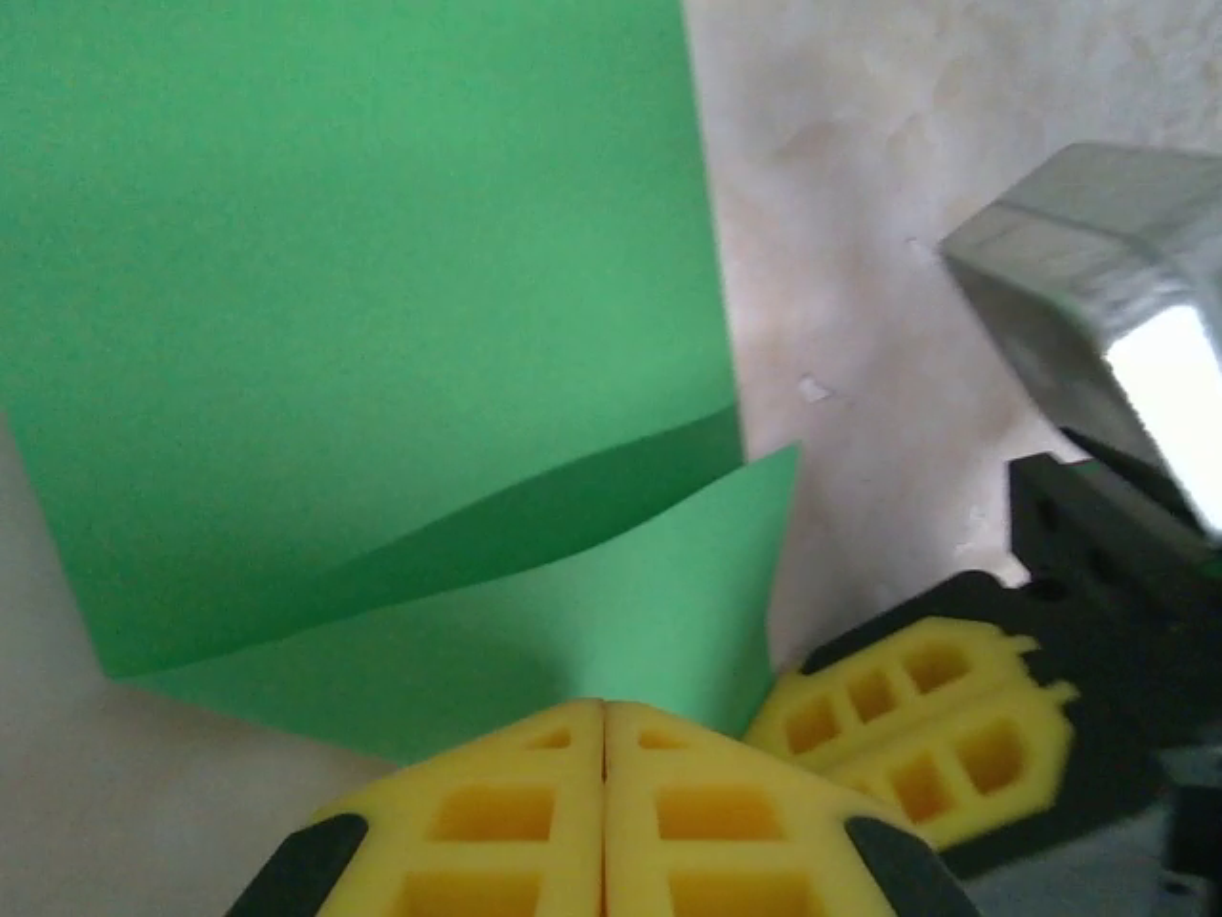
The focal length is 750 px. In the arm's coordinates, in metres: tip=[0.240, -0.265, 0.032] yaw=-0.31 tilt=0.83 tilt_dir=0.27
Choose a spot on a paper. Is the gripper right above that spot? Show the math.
Paper: pixel (363, 323)
Going straight down, the gripper lands at: (529, 705)
Gap right in the picture: about -0.022 m
Gap up in the picture: about 0.051 m
Picture right, in the arm's axes = (cos(yaw), sin(yaw)) = (cos(-0.31), sin(-0.31)) = (0.952, -0.305)
Picture up, in the arm's axes = (-sin(yaw), cos(yaw)) = (0.305, 0.952)
Move = gap right * picture right + gap up * picture up = -0.022 * (0.952, -0.305) + 0.051 * (0.305, 0.952) = (-0.005, 0.055) m
Goal = tip + move = (0.240, -0.265) + (-0.005, 0.055) = (0.235, -0.210) m
Length of the move = sqrt((-0.005)^2 + 0.055^2) = 0.055 m
Lined up (within 0.02 m)? 0.055 >= 0.02, so no
